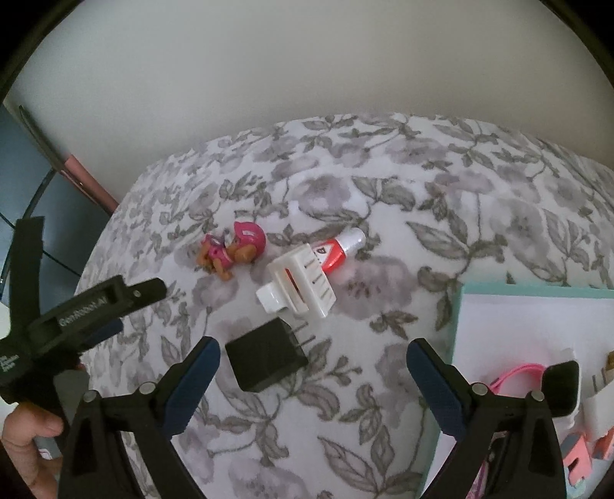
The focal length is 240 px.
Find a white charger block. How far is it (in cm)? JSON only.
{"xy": [299, 286], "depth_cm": 16.5}
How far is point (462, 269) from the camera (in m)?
0.165
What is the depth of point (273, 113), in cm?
38.7
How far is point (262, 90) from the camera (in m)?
0.349
